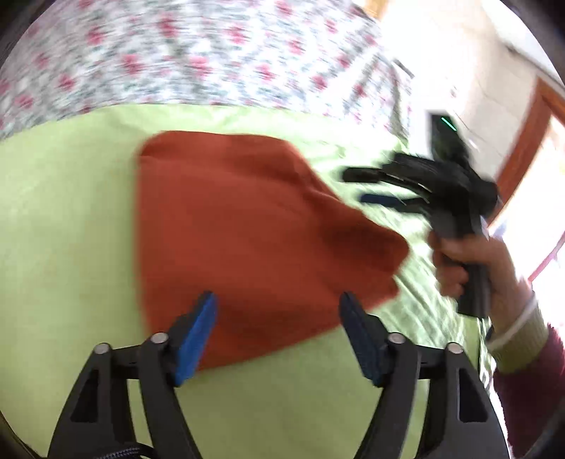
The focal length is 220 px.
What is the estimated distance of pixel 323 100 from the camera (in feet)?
1.54

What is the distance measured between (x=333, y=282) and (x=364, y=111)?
57.6cm

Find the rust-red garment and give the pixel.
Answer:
[247,226]

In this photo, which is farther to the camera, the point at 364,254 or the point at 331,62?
the point at 331,62

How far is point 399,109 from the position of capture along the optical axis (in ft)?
1.84

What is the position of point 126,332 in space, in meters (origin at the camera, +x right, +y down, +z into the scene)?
(-0.117, 0.074, 0.126)

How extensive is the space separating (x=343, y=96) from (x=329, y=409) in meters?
0.64

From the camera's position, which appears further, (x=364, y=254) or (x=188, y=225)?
(x=364, y=254)

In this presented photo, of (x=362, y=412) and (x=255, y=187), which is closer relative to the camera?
(x=362, y=412)

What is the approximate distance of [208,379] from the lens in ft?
0.42

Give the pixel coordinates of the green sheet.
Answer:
(70, 219)

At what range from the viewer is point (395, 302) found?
0.23 m

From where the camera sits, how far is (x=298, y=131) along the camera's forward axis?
419 mm

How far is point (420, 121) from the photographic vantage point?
638mm

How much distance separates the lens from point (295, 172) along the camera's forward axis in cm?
26.8

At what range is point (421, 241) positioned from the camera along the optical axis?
32.8cm

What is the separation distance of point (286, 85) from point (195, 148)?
0.30 metres

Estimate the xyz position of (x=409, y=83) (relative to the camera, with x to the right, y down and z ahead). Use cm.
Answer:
(46.9, -54.7, 52.3)

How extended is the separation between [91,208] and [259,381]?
260 mm
